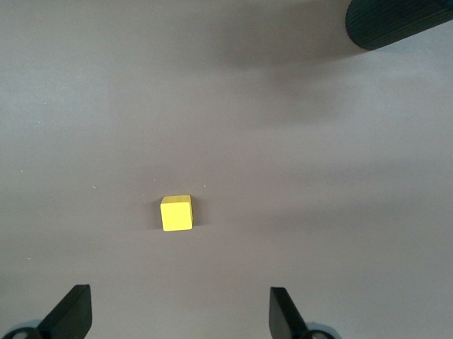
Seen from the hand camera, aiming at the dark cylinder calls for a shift up.
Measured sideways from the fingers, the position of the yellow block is 3.2 centimeters left.
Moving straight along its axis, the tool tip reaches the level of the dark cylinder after 27.1 centimeters.
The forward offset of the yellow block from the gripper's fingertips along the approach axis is 34.3 centimeters.
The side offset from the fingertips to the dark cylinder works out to 25.2 centimeters right.
